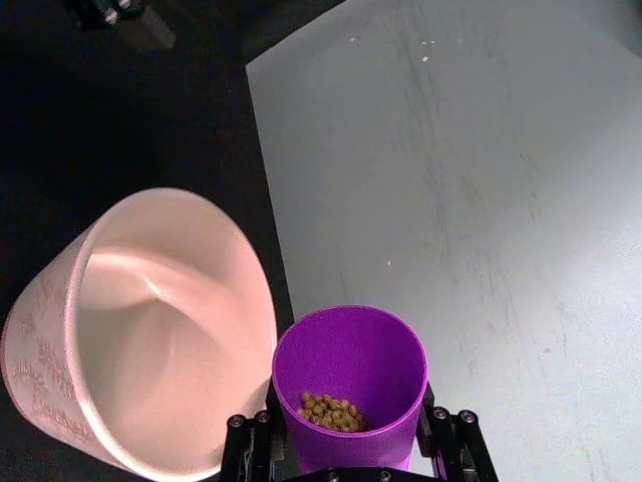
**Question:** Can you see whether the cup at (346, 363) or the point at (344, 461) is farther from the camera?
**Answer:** the cup at (346, 363)

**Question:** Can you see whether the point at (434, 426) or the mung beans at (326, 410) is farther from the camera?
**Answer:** the mung beans at (326, 410)

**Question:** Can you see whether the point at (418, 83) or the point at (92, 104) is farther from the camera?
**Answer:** the point at (418, 83)

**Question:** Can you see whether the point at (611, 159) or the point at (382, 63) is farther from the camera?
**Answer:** the point at (382, 63)

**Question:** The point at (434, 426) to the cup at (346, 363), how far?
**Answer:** 4.1 centimeters

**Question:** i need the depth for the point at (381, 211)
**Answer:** 69.2 centimeters

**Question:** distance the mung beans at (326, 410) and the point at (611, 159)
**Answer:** 60.6 centimeters

